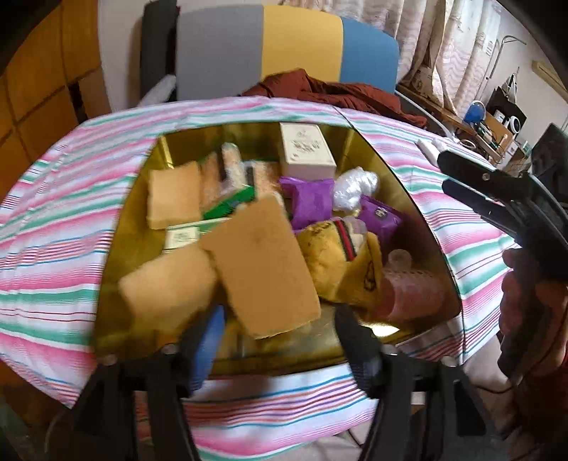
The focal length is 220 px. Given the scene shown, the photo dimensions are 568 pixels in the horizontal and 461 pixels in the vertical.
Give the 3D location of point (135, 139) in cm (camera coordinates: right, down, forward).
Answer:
(-26.8, -20.3, 30.5)

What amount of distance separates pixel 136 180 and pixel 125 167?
5.29 inches

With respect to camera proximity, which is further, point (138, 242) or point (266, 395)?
point (138, 242)

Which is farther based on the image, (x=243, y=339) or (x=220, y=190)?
(x=220, y=190)

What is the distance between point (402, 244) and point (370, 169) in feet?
0.34

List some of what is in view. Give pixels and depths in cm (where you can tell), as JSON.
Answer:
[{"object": "maroon garment", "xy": [341, 94], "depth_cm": 54.1}, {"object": "large tan sponge", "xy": [263, 266]}, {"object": "striped cloth", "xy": [53, 220]}, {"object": "gold tin", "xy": [135, 220], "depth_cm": 17.4}, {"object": "cluttered desk", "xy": [497, 124]}, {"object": "cream box", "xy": [307, 151], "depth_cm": 21.5}]

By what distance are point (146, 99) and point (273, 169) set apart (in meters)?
0.60

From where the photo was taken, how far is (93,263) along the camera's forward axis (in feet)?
0.56

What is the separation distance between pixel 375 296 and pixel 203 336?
12.2cm

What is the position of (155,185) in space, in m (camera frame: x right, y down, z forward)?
(-0.126, -0.064, 0.192)

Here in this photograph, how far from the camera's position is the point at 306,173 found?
0.692ft

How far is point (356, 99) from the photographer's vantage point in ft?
1.75

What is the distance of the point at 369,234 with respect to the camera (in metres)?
0.16

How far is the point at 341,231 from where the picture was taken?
0.15 meters

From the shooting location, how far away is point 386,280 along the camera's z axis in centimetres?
14.6

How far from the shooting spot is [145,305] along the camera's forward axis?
4.13 inches

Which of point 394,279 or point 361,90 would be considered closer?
point 394,279

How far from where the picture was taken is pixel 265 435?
0.11 meters
